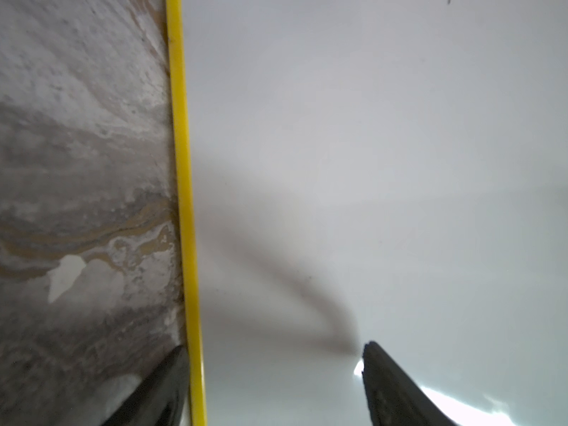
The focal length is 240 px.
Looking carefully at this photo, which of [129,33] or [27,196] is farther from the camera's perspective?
[129,33]

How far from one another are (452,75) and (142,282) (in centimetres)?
14.5

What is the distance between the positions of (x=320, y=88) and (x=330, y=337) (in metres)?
0.101

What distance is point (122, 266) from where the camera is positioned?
0.258ft

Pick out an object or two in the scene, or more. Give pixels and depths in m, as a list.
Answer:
- whiteboard (383, 147): 0.099 m
- table (51, 147): 0.067 m

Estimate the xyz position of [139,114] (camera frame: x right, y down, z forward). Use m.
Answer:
(-0.053, -0.033, 0.085)

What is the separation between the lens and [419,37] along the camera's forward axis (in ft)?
0.333

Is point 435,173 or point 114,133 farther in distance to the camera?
point 435,173

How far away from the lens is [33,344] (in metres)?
0.061

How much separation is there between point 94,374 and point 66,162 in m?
0.062

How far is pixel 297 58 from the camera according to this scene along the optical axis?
0.303 ft

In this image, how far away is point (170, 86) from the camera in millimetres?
91

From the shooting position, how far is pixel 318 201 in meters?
0.096

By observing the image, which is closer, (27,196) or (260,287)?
(27,196)

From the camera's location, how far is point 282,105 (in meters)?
0.092

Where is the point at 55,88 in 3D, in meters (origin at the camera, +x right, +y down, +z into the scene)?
(-0.068, -0.034, 0.069)

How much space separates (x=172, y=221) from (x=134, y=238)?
0.047 feet

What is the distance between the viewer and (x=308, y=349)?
0.109m
